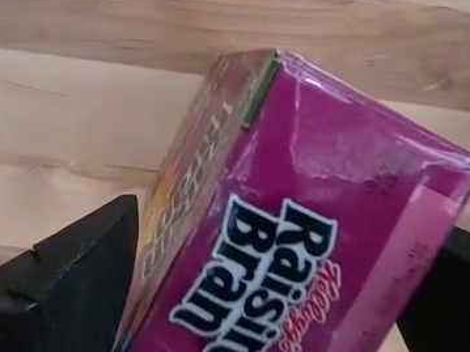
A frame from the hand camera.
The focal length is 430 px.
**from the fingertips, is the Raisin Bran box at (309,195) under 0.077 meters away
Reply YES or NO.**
YES.

